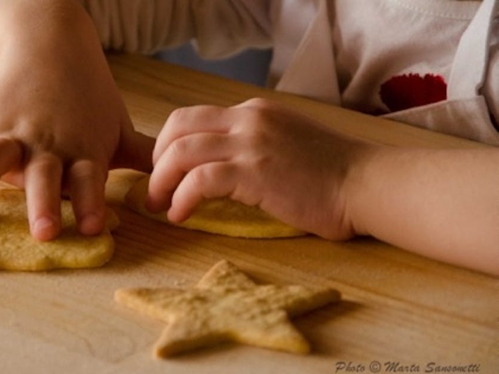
Operator: Work out how far the cookie dough cutout seen at (x=227, y=311) is from the camera's viewpoint. Answer in a sentence.
Robot: It's about 55.4 centimeters away.
